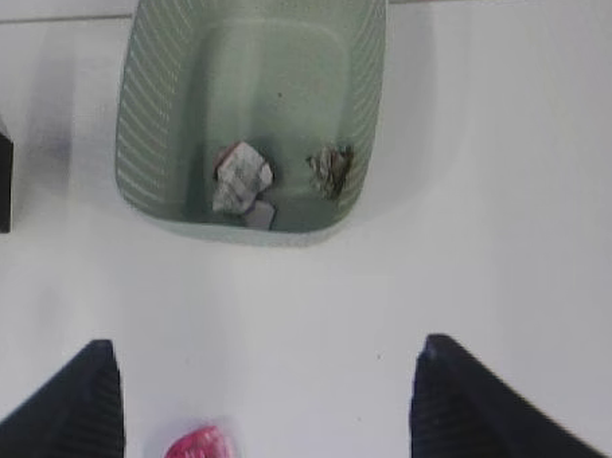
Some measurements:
distance camera the white printed wad near [242, 180]
(Unit: centimetres) Format: JSON
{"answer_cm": 44.2}
So how far away from us is the smaller grey-brown wad near [331, 169] in this picture in centimetres? Format: JSON
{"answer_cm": 46.0}
distance from camera to point [359, 93] in centimetres? Format: JSON
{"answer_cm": 45.9}
Between the white printed wad near [242, 180] and the smaller grey-brown wad near [331, 169], what's the distance in centimetres? Format: JSON
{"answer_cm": 6.4}
So how far away from us is point [319, 288] in this picture in centimetres? Format: JSON
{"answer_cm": 45.3}
Tell me how far it is between point [359, 93] and point [320, 267]. (Unit: centimetres) Format: JSON
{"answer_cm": 12.4}
Range to point [583, 276] in centimetres? Format: JSON
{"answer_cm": 45.5}
